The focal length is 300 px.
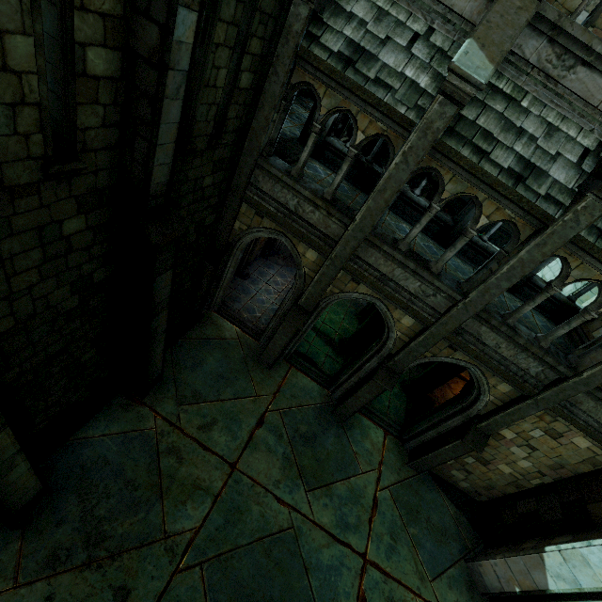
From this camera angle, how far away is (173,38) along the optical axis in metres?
3.42

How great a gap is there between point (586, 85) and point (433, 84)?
9.32ft

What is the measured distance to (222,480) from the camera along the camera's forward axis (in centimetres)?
777

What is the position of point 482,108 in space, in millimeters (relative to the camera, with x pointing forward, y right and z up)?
(5758, 3464, 3680)

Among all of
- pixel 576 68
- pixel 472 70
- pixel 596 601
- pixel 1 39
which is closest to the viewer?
pixel 1 39

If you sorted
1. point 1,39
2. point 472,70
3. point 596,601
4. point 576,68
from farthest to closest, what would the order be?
point 596,601
point 576,68
point 472,70
point 1,39

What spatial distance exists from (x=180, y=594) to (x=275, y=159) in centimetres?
980

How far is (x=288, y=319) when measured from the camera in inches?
350

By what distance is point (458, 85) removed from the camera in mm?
5004

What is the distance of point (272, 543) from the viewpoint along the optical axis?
290 inches

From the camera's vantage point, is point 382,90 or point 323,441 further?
point 323,441

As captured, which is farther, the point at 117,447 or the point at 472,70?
the point at 117,447

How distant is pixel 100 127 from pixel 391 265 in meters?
6.27

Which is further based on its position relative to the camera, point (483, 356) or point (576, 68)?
point (483, 356)

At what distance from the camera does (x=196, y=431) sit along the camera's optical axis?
8250 mm

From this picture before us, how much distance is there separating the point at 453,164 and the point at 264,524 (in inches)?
369

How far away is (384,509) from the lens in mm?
9180

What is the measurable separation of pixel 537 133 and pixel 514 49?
5.43 feet

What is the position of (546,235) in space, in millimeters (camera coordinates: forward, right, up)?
(5871, 4798, 1275)

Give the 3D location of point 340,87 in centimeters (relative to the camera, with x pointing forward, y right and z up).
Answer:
(608, 81, 430)

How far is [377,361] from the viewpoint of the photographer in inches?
370

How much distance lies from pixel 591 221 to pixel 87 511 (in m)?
11.4

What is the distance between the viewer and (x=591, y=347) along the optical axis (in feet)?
23.7
